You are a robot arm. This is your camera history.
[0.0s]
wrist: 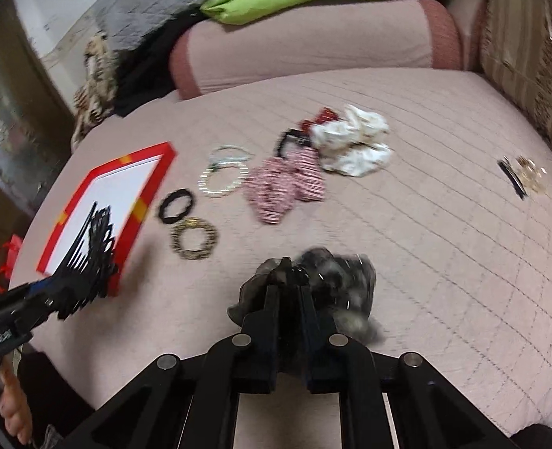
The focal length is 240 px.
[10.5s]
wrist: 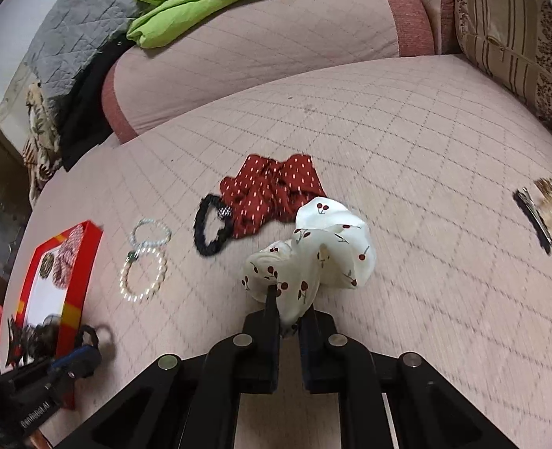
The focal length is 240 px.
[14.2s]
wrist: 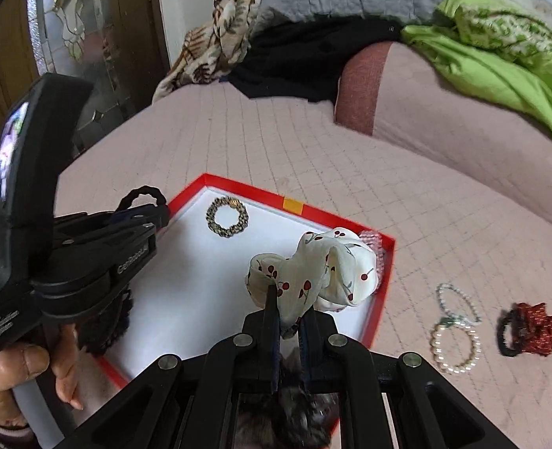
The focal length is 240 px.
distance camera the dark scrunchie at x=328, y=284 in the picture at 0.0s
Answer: 121 millimeters.
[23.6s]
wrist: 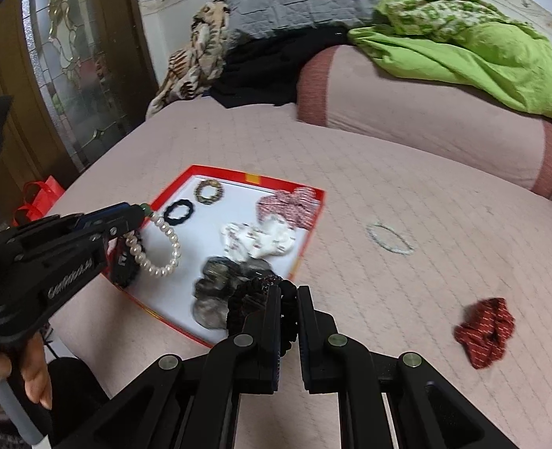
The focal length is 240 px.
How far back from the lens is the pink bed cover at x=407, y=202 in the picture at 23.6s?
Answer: 367 millimeters.
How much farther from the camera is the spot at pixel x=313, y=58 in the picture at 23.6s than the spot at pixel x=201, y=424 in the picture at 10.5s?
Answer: 507 millimeters.
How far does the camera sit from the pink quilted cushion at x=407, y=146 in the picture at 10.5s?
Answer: 204 millimeters.
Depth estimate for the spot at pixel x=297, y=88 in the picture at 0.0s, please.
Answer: 431 millimeters.
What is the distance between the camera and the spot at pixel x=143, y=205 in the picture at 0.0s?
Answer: 305 millimeters.
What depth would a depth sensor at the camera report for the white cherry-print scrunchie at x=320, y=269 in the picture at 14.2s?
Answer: 102 millimeters.
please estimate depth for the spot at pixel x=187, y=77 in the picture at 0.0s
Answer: 562 millimeters.
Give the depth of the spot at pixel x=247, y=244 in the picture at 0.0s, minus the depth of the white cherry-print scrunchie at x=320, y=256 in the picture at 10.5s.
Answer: 133 millimeters.
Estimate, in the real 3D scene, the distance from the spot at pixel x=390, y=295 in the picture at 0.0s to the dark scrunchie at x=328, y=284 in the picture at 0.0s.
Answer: 87 millimeters.
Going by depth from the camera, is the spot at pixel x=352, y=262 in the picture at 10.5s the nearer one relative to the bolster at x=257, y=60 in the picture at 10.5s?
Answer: Yes.
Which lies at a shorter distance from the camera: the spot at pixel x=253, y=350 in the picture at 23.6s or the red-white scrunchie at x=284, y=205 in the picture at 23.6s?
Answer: The spot at pixel x=253, y=350 in the picture at 23.6s.
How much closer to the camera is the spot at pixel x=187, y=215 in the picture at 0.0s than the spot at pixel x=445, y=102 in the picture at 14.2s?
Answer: 53 millimeters.
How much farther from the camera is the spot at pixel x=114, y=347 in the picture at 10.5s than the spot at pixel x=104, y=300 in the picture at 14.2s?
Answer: 104 millimeters.
